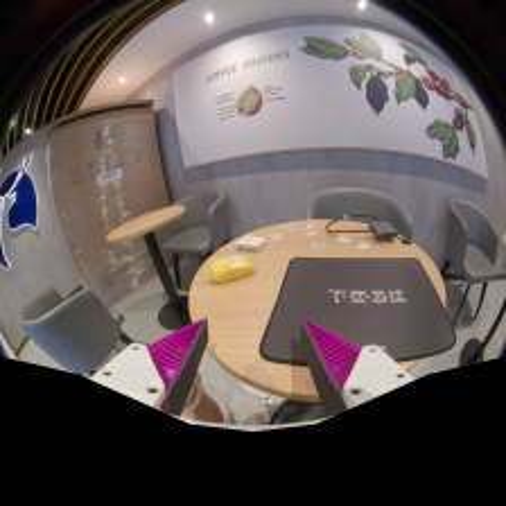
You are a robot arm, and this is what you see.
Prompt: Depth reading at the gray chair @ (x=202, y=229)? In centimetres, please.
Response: About 189.2 centimetres

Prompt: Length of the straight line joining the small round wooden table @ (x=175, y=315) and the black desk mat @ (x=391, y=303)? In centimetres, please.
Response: About 154.2 centimetres

